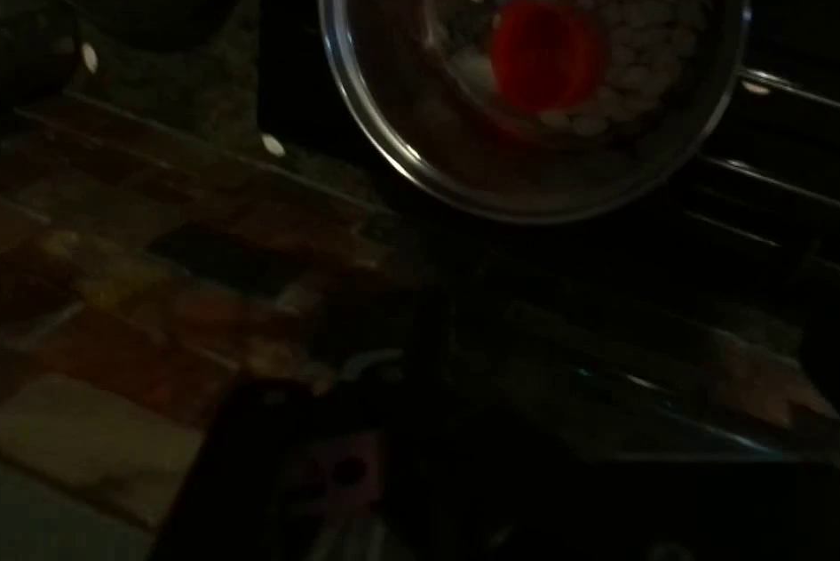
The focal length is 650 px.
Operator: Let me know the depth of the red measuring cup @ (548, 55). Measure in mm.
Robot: approximately 325 mm
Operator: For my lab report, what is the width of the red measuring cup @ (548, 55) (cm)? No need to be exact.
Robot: approximately 6 cm
